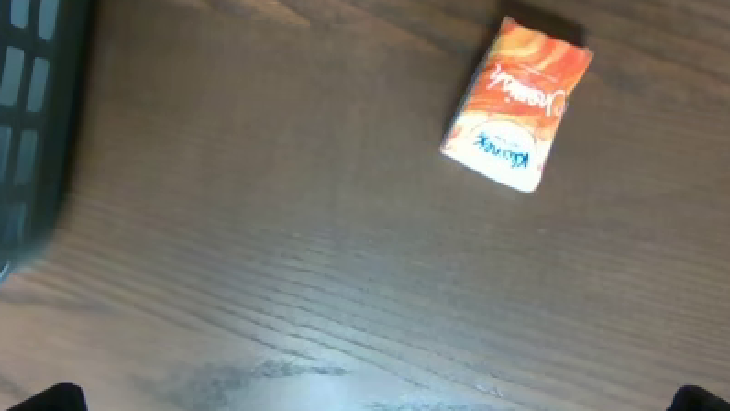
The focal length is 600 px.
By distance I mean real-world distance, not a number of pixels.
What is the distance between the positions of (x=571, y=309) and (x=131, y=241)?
0.25 metres

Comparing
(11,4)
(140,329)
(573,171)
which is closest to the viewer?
(11,4)

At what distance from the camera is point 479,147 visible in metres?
0.29

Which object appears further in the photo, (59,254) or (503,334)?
(59,254)

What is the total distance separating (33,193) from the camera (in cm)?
30.9

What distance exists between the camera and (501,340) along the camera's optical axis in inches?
12.64

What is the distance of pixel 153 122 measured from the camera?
0.34m

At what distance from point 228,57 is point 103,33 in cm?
7.6

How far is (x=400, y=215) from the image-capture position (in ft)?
1.07

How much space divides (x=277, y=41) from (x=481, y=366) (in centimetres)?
21.1

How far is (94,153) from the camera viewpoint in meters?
0.34

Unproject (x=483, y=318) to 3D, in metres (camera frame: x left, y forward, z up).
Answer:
(-0.064, 0.322, -0.061)

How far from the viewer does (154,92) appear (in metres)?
0.34

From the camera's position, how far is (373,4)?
1.069 feet

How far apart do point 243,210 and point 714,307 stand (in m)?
0.26

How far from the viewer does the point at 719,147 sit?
1.006ft

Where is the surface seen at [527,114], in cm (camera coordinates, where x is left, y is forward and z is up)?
(-7.8, 28.5, 4.3)

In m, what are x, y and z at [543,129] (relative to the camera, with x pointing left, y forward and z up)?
(-0.086, 0.285, 0.037)

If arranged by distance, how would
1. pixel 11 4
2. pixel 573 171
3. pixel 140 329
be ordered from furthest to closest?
pixel 140 329, pixel 573 171, pixel 11 4

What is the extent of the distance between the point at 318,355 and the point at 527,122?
0.552 ft

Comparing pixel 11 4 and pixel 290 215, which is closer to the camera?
pixel 11 4

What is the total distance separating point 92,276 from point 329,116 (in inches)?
6.54

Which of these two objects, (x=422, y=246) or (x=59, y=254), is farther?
(x=59, y=254)
